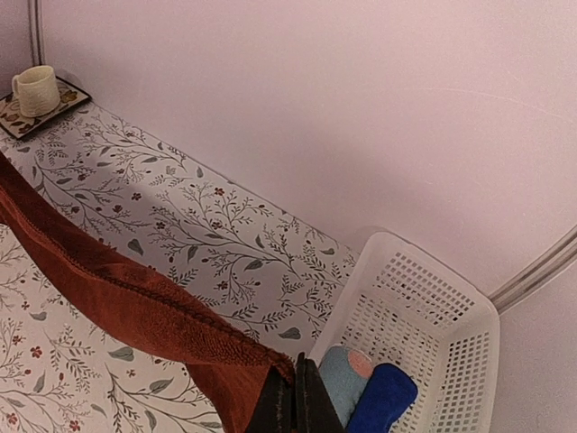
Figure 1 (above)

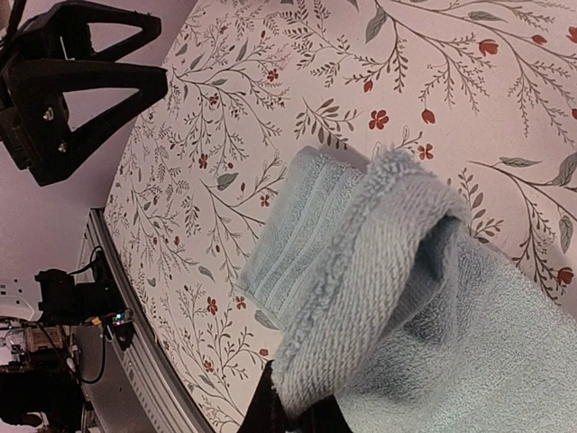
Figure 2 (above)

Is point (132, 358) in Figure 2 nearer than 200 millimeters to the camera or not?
Nope.
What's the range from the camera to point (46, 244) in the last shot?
Depth: 552 millimeters.
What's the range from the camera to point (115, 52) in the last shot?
Roughly 189 millimeters.
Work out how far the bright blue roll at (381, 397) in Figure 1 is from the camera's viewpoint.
Roughly 307 millimeters.
